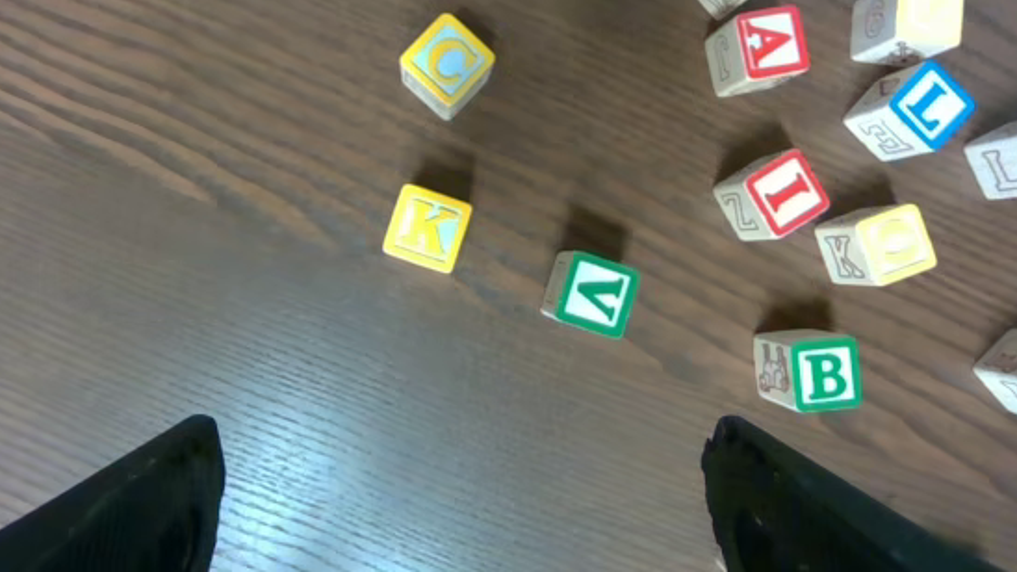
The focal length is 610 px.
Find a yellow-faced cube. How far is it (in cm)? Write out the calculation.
Location: (431, 218)
Endpoints: (415, 264), (439, 193)
Size in pixels = √((439 - 415)² + (264 - 193)²) = 75 px
True size ≈ 3.0 cm
Depth = focal length × true size / size in pixels = 610 × 3.0 / 75 = 24.4 cm
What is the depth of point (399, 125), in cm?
27.9
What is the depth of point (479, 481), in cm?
27.6
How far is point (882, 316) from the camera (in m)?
0.289
